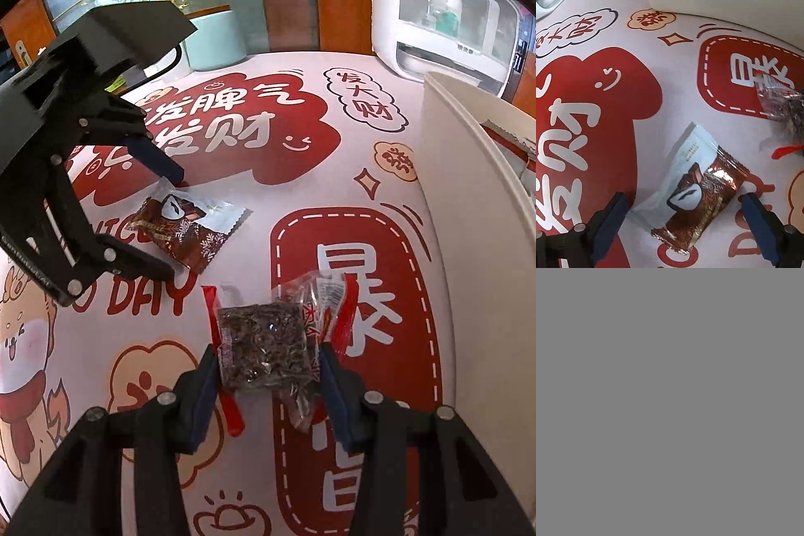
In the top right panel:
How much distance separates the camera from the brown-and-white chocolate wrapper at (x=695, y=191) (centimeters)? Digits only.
11.4
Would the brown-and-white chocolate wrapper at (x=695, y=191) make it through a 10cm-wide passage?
yes
